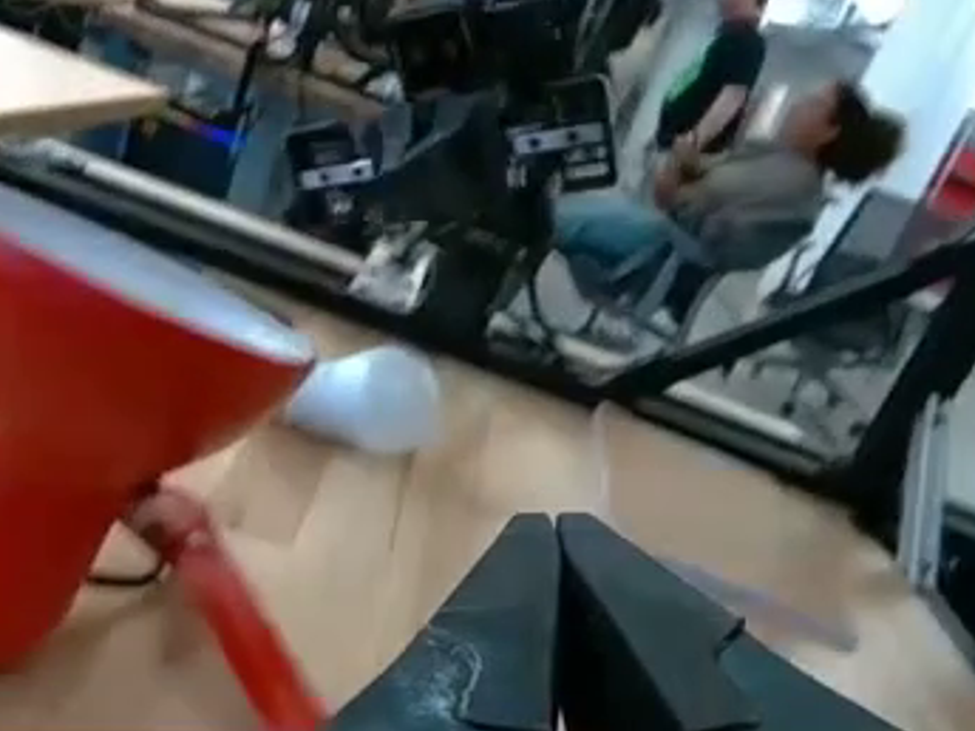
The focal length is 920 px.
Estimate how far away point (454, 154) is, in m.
0.466
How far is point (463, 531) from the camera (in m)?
0.483
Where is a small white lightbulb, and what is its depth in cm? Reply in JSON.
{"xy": [369, 398], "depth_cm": 51.5}
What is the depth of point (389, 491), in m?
0.490
